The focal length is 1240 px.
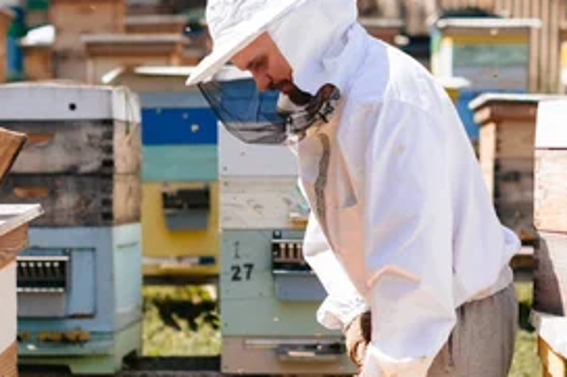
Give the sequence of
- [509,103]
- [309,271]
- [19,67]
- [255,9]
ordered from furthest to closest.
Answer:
[19,67] > [509,103] > [309,271] > [255,9]

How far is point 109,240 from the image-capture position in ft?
14.4

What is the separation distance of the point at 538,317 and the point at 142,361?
6.95 feet

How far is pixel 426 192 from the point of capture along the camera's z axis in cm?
263

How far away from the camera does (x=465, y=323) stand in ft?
9.61

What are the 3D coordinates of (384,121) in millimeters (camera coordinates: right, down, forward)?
(216, -142, 2635)

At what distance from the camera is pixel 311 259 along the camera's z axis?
128 inches

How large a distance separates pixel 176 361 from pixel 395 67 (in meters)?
2.39

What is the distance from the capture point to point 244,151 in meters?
4.40

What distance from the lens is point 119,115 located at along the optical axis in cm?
445

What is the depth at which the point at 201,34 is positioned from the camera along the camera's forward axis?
10571mm

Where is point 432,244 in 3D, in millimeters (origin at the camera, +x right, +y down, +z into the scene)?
(317, 120, 2623)

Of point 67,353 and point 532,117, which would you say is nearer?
point 67,353

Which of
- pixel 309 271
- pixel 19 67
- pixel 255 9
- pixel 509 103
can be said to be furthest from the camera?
pixel 19 67

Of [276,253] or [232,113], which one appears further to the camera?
[276,253]

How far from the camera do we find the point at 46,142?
14.4 ft

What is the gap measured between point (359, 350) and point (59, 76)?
7806 millimetres

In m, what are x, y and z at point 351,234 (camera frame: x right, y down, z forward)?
(0.16, 0.11, 2.87)

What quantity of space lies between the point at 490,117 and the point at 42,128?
2.42 m

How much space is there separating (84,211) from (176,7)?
13139 millimetres

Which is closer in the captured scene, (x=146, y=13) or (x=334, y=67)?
(x=334, y=67)

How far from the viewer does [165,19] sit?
10.6 metres

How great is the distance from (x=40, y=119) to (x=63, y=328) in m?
0.75
